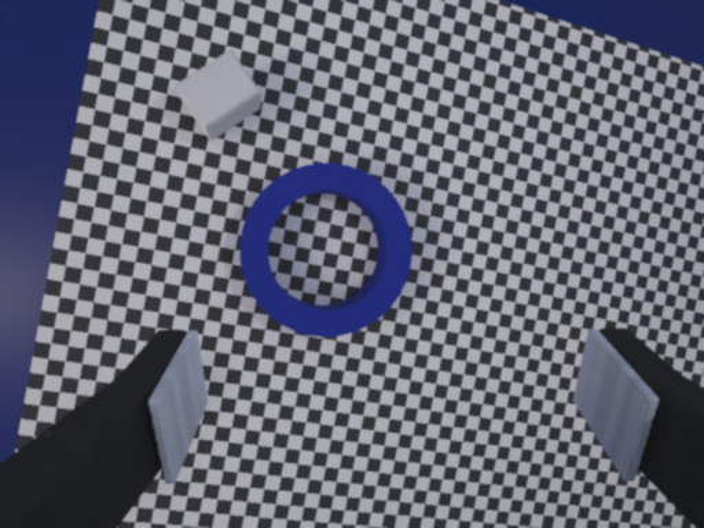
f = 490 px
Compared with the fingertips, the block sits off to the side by 8.3 centimetres to the left.
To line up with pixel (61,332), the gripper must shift left.
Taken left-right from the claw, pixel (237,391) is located 8.5 centimetres to the left.
